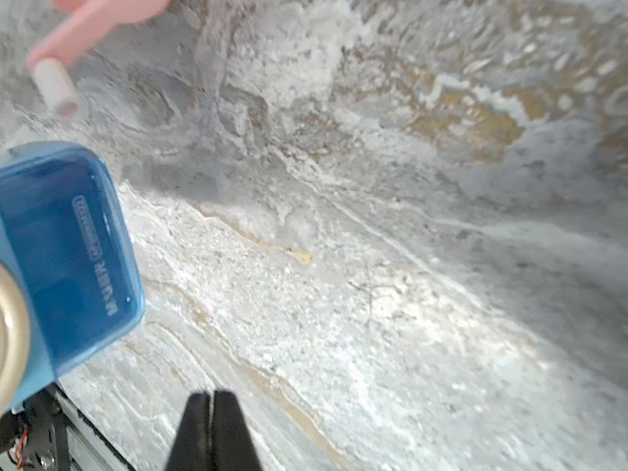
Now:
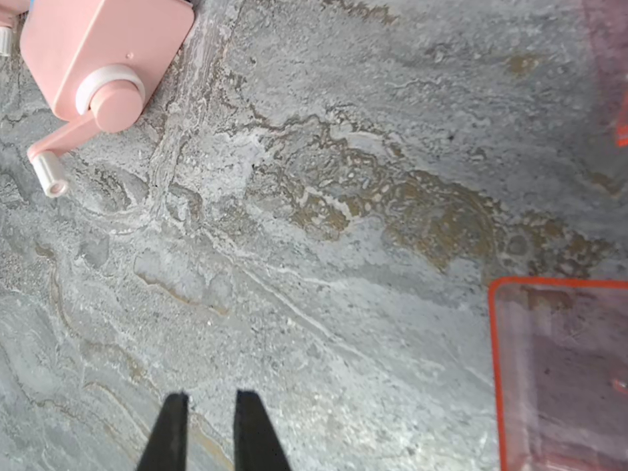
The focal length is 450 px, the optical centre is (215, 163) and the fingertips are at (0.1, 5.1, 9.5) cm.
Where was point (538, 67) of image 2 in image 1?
out of view
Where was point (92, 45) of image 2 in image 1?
out of view
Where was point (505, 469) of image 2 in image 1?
out of view
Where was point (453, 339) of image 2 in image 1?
out of view
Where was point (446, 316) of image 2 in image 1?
out of view
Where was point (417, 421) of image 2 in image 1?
out of view
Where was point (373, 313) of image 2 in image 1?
[568, 280]
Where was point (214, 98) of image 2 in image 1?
out of view
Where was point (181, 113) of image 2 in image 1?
out of view
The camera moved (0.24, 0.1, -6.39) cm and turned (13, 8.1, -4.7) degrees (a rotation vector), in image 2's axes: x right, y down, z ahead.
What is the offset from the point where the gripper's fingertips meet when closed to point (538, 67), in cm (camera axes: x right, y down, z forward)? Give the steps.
In image 1: out of view, so can't triangulate
Depth by eye ≈ 13.6 cm
Right of the camera ≈ 9.8 cm
Down from the camera ≈ -2.7 cm
Offset = (right, down, depth) - fingertips = (9.8, -2.7, 13.6) - (0.1, 5.1, 9.5) = (9.7, -7.8, 4.1) cm
Between the fingers? no
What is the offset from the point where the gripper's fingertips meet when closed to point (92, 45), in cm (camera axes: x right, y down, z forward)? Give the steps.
In image 1: out of view, so can't triangulate
Depth by eye ≈ 21.4 cm
Right of the camera ≈ -5.8 cm
Down from the camera ≈ -5.2 cm
Offset = (right, down, depth) - fingertips = (-5.8, -5.2, 21.4) - (0.1, 5.1, 9.5) = (-5.9, -10.3, 11.9) cm
Between the fingers? no
